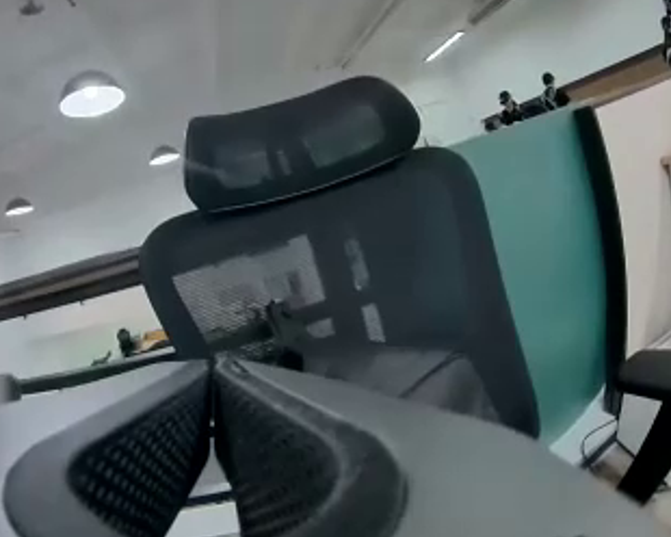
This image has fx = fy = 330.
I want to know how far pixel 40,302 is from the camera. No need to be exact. ~47 centimetres
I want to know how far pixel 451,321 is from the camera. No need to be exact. ~49 centimetres
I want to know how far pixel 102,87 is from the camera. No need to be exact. ~164 centimetres
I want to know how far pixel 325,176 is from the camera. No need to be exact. ~46 centimetres
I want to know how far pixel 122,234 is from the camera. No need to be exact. ~517 centimetres
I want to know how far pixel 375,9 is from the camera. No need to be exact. ~415 centimetres
